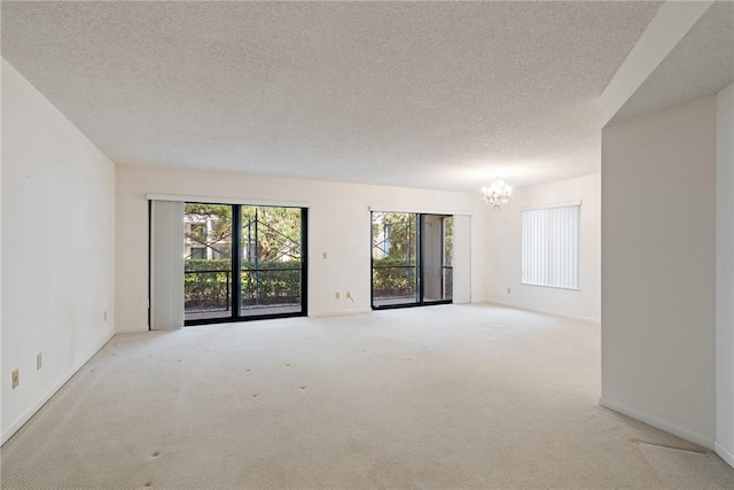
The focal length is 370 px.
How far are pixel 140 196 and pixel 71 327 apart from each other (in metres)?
2.40

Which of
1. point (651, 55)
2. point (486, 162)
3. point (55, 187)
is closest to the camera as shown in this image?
point (651, 55)

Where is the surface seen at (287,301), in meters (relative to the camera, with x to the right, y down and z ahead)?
(-1.36, 0.96, 6.35)

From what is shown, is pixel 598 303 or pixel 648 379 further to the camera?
pixel 598 303

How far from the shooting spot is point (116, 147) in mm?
4309

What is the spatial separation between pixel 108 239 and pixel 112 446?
345 centimetres

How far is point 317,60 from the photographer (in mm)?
2281

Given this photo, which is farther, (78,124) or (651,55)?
(78,124)

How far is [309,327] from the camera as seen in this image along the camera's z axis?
546cm

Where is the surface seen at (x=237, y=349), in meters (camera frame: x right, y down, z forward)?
(-1.49, 1.21, 4.31)

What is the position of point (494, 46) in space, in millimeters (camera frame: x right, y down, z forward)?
(723, -1121, 2105)

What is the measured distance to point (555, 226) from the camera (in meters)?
6.57

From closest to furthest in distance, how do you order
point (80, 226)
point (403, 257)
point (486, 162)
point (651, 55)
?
point (651, 55) < point (80, 226) < point (486, 162) < point (403, 257)

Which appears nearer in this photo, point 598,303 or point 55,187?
point 55,187

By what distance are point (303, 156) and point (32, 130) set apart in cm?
259

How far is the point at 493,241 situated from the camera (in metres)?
7.91

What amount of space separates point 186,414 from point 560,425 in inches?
102

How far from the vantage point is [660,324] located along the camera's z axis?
248 centimetres

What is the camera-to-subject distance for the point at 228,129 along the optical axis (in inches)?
143

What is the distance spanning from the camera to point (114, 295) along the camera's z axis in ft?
16.7

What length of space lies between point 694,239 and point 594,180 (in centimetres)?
403

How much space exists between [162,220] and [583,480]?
5.57 m

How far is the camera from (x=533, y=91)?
8.95 ft
